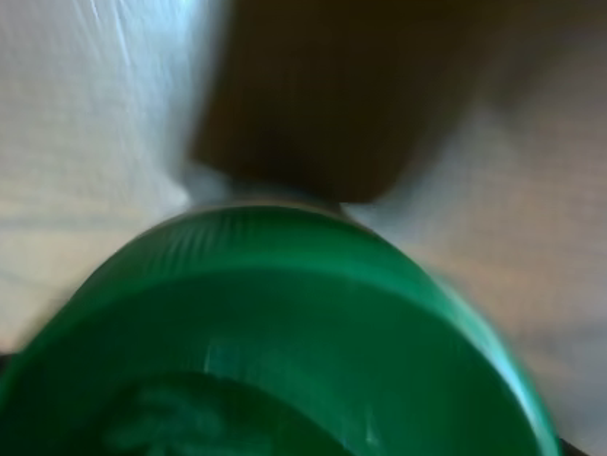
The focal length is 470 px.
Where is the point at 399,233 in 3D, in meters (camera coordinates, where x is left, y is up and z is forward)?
(-0.026, -0.002, 0.134)

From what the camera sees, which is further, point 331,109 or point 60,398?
point 331,109

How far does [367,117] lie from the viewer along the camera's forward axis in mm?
102

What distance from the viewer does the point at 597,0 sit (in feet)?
0.258

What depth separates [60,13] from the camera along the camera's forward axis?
0.087 m

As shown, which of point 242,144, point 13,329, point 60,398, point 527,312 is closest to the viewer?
point 60,398

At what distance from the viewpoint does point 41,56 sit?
9.6cm

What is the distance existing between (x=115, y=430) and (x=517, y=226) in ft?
0.347

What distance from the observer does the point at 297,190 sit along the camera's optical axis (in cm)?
12.4

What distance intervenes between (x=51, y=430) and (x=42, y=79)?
77mm

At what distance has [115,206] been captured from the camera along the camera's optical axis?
0.139m

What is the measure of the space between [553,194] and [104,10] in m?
0.105

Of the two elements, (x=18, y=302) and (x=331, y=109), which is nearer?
(x=331, y=109)

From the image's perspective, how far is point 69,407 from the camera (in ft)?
0.208

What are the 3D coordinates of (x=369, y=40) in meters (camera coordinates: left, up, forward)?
(-0.012, 0.034, 0.087)

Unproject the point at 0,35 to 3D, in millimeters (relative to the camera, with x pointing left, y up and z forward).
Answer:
(63, 40, 93)

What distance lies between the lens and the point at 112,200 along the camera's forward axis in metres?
0.136

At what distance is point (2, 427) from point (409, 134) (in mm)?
92

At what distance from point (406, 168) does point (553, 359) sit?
0.121 meters

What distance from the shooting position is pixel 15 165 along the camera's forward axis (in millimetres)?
128

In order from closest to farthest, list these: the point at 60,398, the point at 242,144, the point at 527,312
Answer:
the point at 60,398, the point at 242,144, the point at 527,312

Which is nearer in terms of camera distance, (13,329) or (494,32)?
(494,32)

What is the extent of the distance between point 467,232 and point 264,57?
72 millimetres
